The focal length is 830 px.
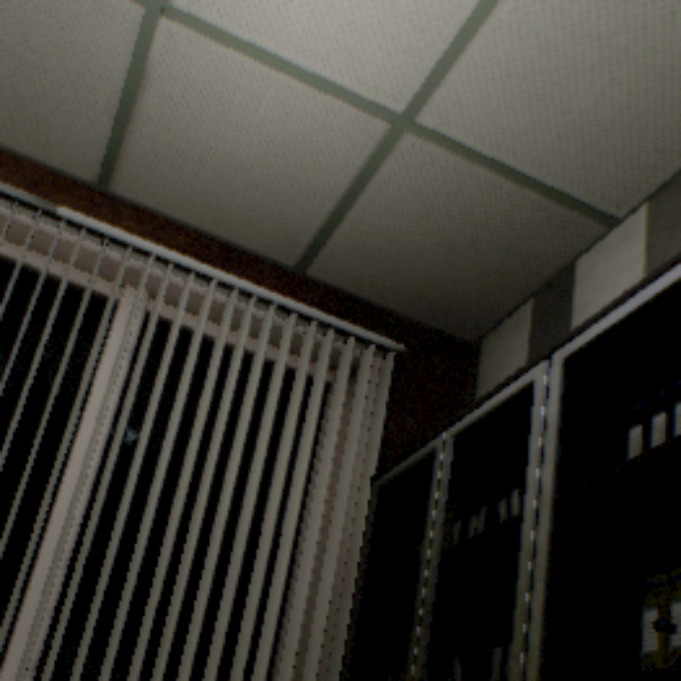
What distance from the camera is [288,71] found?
11.1ft

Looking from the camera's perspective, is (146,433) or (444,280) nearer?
(146,433)

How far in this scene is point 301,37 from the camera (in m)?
3.25

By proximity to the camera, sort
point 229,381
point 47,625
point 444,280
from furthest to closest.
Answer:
point 444,280, point 229,381, point 47,625

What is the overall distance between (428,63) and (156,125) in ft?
3.62

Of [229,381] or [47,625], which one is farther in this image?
[229,381]

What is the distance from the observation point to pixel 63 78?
348 centimetres

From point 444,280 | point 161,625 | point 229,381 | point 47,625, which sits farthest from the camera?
point 444,280

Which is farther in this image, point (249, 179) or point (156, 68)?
point (249, 179)

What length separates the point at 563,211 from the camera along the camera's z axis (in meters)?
3.73

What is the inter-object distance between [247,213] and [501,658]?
230 centimetres

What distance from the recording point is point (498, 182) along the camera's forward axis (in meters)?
3.66

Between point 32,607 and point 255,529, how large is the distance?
108cm

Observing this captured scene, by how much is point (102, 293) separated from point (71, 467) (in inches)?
35.5

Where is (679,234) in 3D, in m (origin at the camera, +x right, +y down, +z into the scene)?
(1.18, -0.33, 3.38)

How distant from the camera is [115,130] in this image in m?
3.68

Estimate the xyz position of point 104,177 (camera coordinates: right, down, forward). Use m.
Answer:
(-1.09, -0.71, 3.89)

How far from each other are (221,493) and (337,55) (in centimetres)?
167

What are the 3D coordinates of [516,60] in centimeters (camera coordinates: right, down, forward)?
(56, -89, 324)

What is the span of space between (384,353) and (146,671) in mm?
1879

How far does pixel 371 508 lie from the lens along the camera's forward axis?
338cm

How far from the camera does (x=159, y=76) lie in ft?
11.3

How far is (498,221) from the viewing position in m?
3.82
